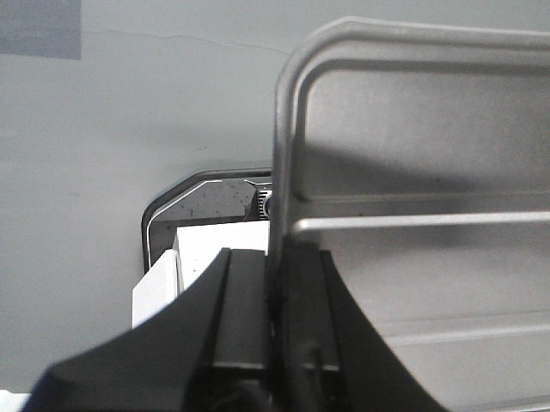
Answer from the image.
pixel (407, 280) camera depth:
0.15 m
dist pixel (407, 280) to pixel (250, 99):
0.88 m
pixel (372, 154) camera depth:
0.14 m
